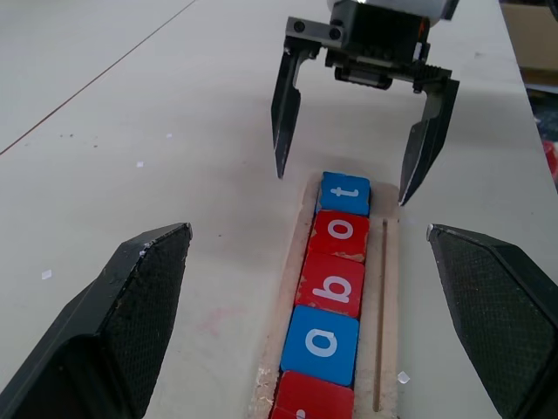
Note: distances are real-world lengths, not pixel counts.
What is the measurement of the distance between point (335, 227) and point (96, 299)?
14.8cm

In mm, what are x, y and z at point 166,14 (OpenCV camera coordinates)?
(-138, -243, 416)

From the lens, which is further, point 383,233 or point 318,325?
point 383,233

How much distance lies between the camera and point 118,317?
2.42 inches

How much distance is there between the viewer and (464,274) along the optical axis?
0.281ft

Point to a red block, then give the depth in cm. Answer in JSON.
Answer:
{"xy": [311, 403], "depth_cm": 13.8}

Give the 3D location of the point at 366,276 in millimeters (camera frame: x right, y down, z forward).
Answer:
(47, 34, 183)

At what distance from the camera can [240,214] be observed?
0.708 feet

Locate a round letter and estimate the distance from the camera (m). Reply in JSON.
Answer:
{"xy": [320, 343], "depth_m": 0.155}

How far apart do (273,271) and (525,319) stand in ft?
0.45

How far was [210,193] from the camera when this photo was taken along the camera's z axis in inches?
8.89

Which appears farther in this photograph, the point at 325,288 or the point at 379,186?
the point at 379,186

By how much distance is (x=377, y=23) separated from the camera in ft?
0.54

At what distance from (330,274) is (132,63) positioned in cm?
29.0

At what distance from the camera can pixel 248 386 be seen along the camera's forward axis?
0.15 metres

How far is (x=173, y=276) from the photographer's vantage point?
88mm

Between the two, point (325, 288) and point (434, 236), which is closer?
point (434, 236)

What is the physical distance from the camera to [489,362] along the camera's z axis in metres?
0.07

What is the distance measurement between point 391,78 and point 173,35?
281mm
